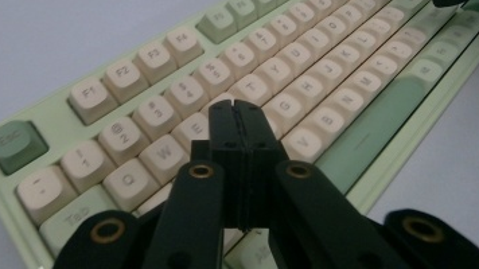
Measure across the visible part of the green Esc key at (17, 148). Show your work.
Actual size ≈ 1.9 cm
Edges: (4, 125), (27, 163)
Size in the image = √((27 - 4)² + (163 - 125)²) = 44 px
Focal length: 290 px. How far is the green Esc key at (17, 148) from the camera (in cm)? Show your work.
Distance from the camera = focal length · actual size / size in the image = 290 · 1.9 / 44 = 12.5 cm
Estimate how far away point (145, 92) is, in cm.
15.0
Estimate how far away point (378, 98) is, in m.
0.159
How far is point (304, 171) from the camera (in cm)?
6.8
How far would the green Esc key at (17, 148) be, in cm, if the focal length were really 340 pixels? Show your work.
Distance from the camera = focal length · actual size / size in the image = 340 · 1.9 / 44 = 14.7 cm
